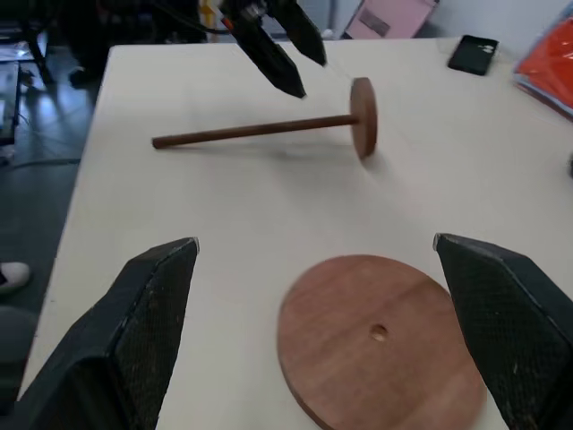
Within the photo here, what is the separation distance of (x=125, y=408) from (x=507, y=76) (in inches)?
30.07

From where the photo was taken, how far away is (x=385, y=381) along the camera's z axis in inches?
8.50

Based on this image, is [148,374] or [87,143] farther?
[87,143]

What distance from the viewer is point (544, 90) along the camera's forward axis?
0.559 metres

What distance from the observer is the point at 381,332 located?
0.786 ft

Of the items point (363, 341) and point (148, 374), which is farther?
point (363, 341)

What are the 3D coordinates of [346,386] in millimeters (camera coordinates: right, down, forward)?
(39, 104, 213)

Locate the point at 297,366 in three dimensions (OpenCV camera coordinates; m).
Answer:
(0.010, 0.095, 0.220)

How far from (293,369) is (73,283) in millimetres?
174

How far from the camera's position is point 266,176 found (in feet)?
1.204

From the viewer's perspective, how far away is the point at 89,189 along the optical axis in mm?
339

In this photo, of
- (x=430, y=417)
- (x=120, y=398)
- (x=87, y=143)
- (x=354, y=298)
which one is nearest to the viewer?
(x=120, y=398)

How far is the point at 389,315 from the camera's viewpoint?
24.9 centimetres

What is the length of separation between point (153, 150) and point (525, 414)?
1.273ft

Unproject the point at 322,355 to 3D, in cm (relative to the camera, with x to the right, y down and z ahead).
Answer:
(2.6, 9.0, 22.6)

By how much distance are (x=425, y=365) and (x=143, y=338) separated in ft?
0.694

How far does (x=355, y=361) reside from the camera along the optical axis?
22.4 cm

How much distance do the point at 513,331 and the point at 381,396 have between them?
0.165 metres

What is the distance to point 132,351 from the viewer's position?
0.199ft

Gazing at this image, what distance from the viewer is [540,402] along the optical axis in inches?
2.43

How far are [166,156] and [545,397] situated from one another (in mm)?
375

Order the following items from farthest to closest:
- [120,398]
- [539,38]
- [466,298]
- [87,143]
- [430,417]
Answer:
[539,38]
[87,143]
[430,417]
[466,298]
[120,398]
